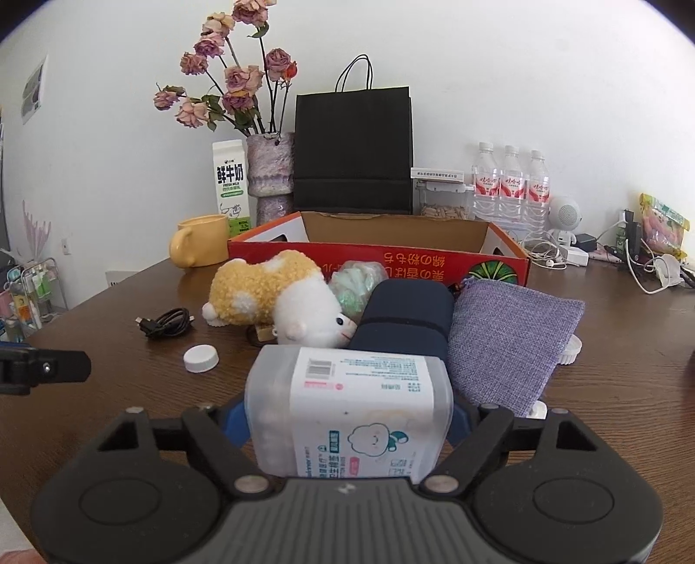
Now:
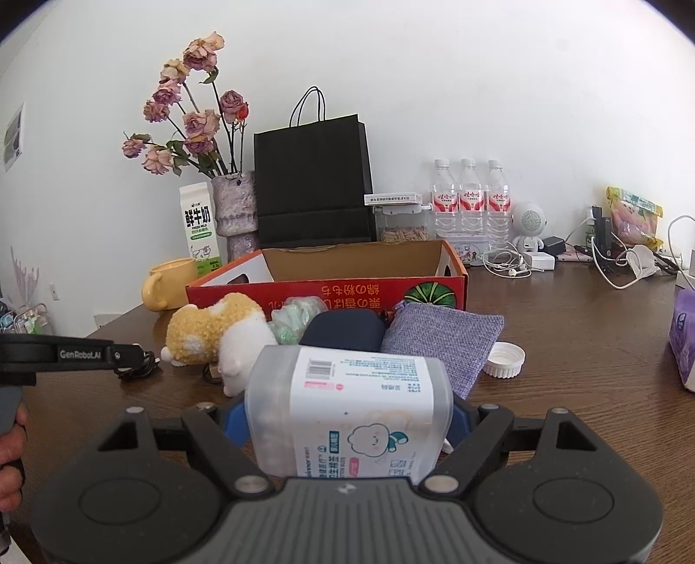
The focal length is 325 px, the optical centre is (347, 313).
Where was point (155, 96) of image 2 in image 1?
[197, 46]
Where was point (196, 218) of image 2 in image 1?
[228, 175]
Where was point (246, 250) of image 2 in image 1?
[278, 213]
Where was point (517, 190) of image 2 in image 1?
[556, 183]
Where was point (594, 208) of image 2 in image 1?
[626, 212]
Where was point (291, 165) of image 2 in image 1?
[334, 130]
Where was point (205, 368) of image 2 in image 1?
[249, 330]
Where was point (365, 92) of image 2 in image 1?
[414, 67]
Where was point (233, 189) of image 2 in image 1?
[270, 149]
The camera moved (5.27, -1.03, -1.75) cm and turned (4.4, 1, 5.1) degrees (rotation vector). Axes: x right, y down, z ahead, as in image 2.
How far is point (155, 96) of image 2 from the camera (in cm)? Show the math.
Same point in image 1: (197, 46)
Lens distortion: too large to triangulate
Depth ≈ 47.1 cm
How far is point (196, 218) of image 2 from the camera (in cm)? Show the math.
Same point in image 1: (228, 175)
Lens distortion: too large to triangulate
Depth ≈ 66.8 cm
